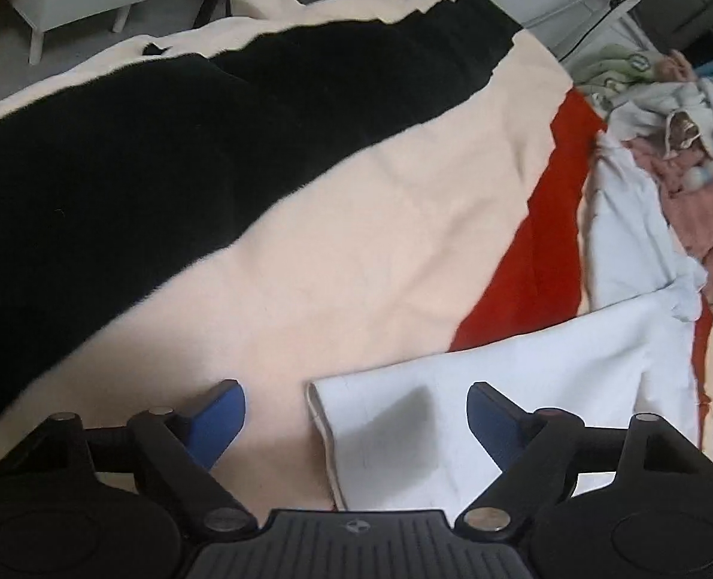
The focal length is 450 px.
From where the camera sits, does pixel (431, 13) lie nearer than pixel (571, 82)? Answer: yes
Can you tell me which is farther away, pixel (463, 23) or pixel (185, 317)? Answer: pixel (463, 23)
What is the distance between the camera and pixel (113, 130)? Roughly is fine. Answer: approximately 13 centimeters
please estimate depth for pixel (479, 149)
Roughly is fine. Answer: approximately 31 centimeters
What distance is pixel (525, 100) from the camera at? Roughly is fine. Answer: approximately 41 centimeters
